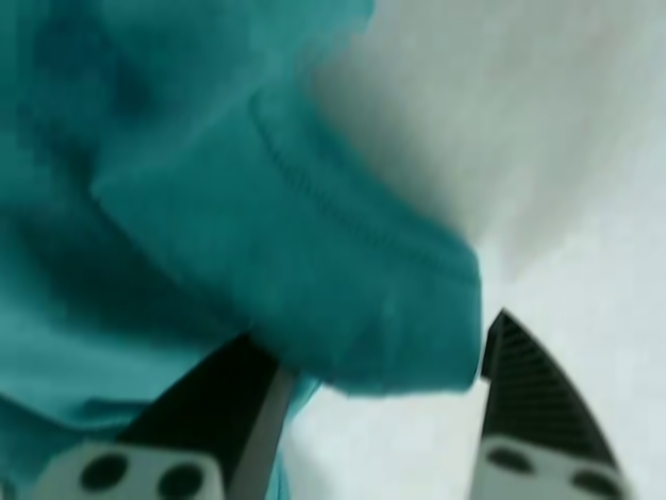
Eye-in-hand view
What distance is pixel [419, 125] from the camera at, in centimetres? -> 11.2 cm
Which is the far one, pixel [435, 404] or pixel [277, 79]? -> Pixel [435, 404]
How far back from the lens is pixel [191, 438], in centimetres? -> 8.3 cm
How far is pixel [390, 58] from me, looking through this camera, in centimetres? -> 10.6 cm
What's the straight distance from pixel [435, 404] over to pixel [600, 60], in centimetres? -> 11.3 cm
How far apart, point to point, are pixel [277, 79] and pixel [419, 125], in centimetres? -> 3.5 cm
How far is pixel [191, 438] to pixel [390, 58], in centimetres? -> 8.8 cm
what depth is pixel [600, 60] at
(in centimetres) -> 10.3 cm
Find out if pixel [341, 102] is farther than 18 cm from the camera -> No
